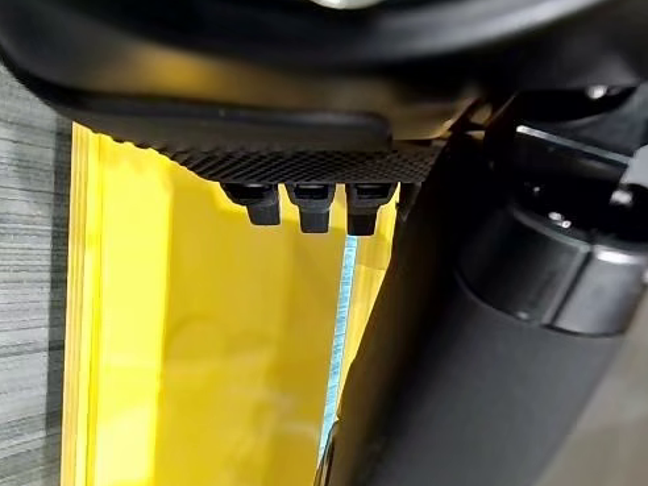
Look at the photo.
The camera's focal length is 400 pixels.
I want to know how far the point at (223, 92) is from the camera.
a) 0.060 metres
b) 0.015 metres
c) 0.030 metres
a) 0.060 metres

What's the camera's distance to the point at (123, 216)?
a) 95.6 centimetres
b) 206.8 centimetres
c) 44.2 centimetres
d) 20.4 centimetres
c) 44.2 centimetres

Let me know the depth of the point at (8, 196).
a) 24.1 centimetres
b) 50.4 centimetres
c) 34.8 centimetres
b) 50.4 centimetres

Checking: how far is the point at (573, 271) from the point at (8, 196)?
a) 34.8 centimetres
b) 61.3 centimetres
b) 61.3 centimetres

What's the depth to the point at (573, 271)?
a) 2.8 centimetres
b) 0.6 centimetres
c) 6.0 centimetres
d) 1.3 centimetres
c) 6.0 centimetres

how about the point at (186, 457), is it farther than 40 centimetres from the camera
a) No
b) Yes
b) Yes

